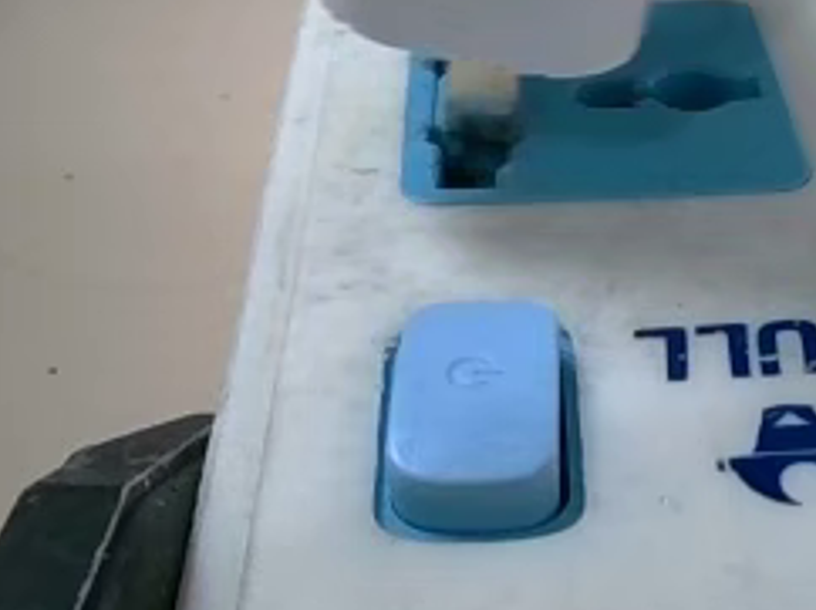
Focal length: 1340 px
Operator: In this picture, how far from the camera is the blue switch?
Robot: 7.8 centimetres
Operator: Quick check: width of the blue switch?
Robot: 1.1 centimetres
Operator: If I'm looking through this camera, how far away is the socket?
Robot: 11.0 centimetres
